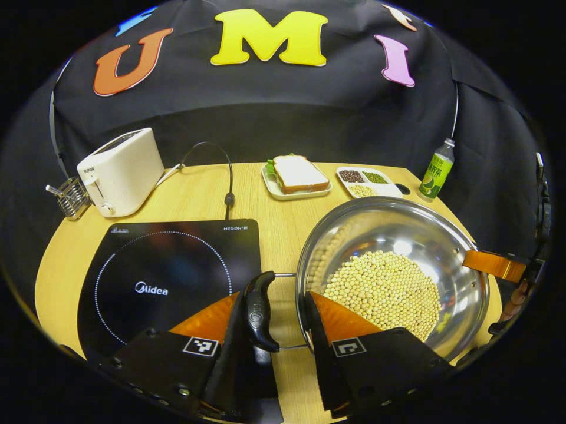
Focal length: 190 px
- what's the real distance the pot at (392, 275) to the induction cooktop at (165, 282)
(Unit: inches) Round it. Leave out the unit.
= 10
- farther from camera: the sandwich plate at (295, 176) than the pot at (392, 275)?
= yes
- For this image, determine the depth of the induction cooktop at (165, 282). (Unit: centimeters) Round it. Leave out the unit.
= 17
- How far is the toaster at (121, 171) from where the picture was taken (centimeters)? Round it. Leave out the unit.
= 25
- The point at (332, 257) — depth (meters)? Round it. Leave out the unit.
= 0.20
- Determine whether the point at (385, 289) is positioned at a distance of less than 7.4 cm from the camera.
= no
